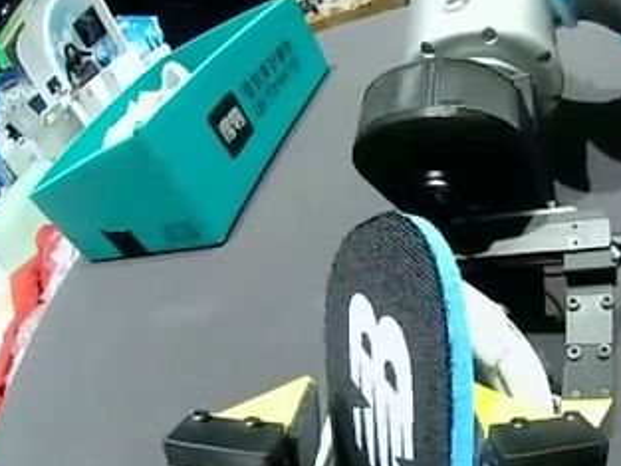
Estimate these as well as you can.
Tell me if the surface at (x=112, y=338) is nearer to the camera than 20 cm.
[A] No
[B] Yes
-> [A]
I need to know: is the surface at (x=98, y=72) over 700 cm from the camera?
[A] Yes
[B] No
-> [B]
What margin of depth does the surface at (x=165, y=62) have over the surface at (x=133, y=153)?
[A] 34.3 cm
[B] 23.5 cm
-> [A]
